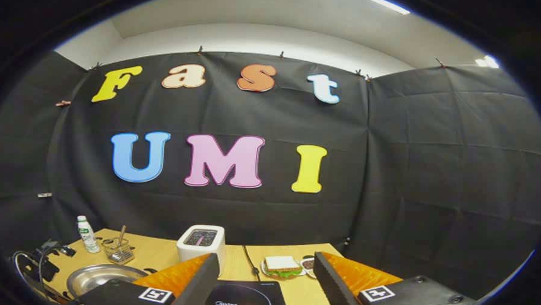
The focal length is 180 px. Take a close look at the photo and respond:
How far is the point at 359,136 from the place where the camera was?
96.4 centimetres

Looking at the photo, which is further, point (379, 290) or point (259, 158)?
point (259, 158)

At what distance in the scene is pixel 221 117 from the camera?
872mm

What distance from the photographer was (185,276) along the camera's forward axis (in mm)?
79

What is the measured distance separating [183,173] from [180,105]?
418 millimetres

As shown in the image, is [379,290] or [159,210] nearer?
[379,290]

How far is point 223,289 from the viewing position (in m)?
0.314

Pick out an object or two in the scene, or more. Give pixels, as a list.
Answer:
- pot (102, 275)

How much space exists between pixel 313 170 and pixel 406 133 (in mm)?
593

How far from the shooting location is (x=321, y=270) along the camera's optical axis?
10.1 centimetres

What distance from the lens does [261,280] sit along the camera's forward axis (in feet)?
1.359

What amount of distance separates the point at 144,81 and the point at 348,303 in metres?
1.247

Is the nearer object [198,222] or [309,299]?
[309,299]

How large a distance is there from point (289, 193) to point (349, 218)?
410 mm

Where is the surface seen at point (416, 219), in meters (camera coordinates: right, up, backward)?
(0.712, -0.299, -0.585)

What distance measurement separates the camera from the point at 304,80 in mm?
957

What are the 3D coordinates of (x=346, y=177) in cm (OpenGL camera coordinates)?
(41.0, -13.3, -92.2)

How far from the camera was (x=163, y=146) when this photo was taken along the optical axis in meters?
0.832
